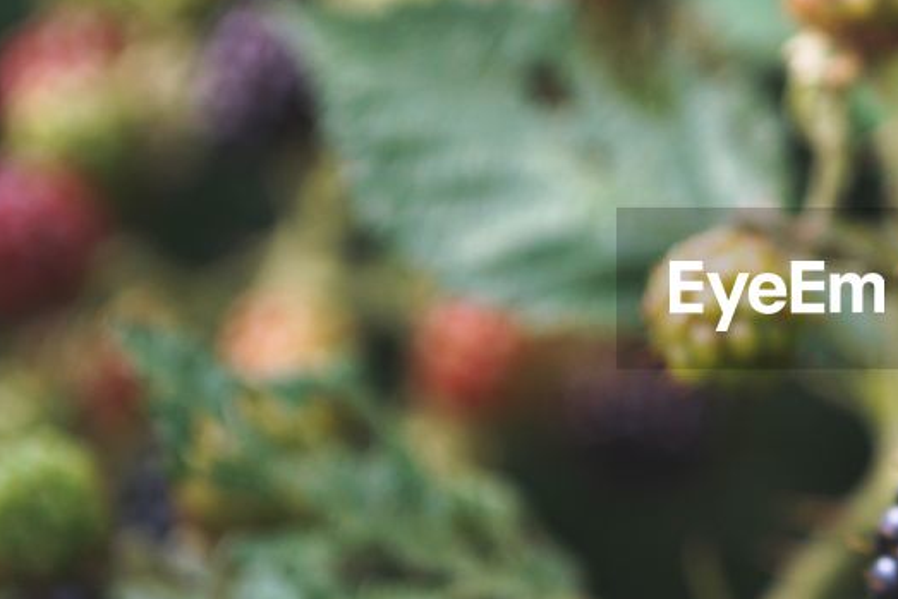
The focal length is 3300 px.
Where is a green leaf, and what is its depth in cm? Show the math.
Position in the image: (524, 148)
Endpoints: (318, 90), (780, 199)
Apparent size = √((780 - 318)² + (199 - 90)²) = 475 px
True size ≈ 4.4 cm
Distance = focal length · true size / apparent size = 3300 · 4.4 / 475 = 30.6 cm
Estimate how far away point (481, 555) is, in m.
0.297
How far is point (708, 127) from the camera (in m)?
0.300
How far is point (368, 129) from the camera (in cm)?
30.5
